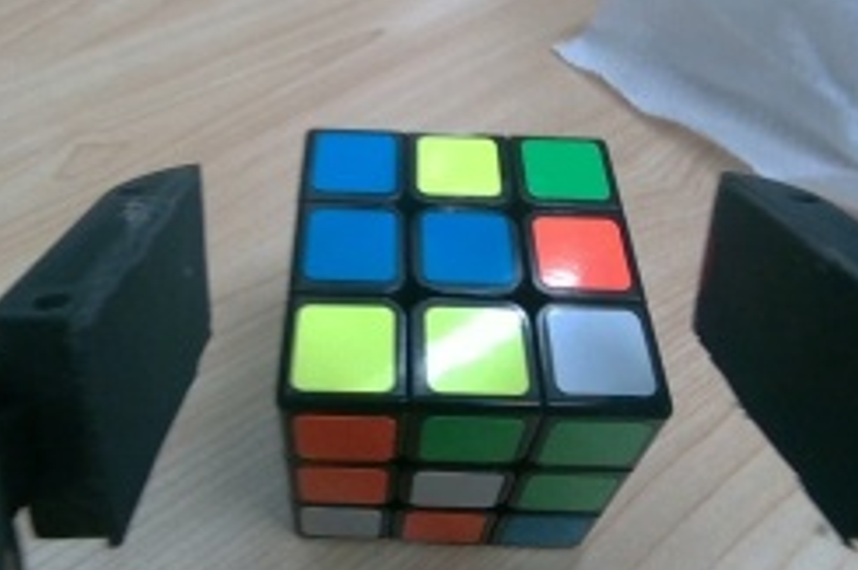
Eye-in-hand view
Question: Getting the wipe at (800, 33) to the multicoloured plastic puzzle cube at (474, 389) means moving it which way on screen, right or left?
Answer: left

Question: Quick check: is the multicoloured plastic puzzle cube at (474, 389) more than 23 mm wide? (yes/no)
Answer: yes

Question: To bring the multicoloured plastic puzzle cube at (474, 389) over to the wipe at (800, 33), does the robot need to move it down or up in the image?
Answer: up

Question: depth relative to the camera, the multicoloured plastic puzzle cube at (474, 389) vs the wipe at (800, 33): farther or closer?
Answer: closer

